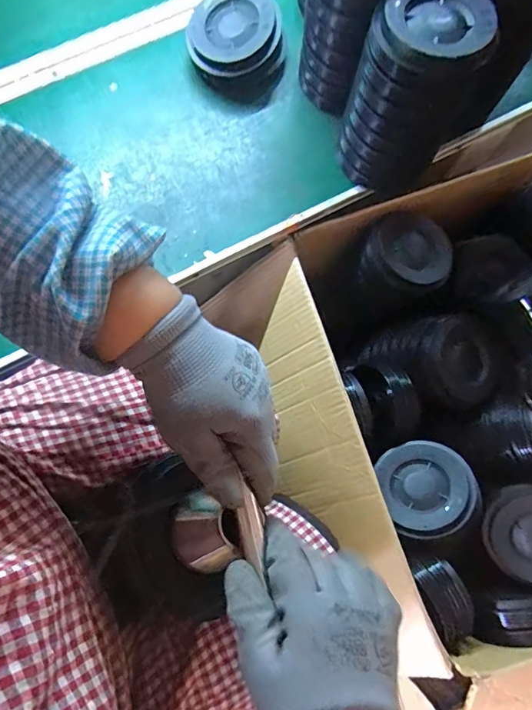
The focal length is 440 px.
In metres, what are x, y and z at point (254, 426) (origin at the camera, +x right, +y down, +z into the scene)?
(-0.008, 0.045, 0.266)

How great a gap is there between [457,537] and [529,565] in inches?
3.29

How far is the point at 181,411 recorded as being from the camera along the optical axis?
25.3 centimetres

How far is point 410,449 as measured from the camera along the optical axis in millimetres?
576

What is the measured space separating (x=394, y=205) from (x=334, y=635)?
0.576 metres

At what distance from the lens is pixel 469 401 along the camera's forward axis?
0.606 meters

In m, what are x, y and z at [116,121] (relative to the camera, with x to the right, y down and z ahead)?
(-0.201, -0.305, 0.606)

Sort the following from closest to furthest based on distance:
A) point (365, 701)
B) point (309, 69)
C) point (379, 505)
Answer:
1. point (365, 701)
2. point (379, 505)
3. point (309, 69)

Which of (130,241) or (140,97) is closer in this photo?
(130,241)

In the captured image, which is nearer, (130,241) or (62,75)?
(130,241)

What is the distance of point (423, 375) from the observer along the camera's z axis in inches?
24.34

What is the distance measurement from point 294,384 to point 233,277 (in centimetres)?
19.6

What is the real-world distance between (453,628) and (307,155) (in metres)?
0.640

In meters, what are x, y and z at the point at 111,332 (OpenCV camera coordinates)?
(-0.088, -0.011, 0.243)

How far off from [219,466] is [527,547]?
47.0cm

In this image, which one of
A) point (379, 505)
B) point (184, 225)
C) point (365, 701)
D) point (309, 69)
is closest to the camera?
point (365, 701)

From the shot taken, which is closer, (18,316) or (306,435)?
(18,316)

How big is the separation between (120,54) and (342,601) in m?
0.723

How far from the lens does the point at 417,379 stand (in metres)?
0.621

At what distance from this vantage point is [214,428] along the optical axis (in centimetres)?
26.0

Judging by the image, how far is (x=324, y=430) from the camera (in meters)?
0.561

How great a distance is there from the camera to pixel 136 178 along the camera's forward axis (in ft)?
1.895

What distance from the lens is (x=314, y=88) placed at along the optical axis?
649mm
